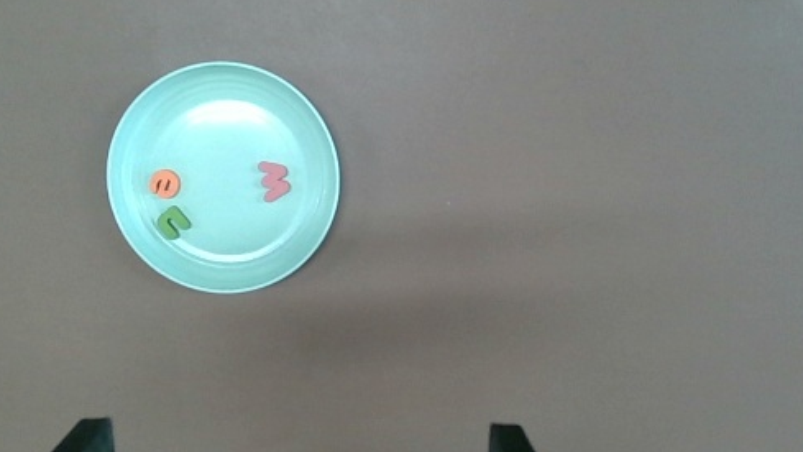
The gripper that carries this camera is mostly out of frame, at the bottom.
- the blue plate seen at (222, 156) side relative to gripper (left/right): Left
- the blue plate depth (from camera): 558 millimetres
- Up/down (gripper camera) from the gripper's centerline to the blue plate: Up
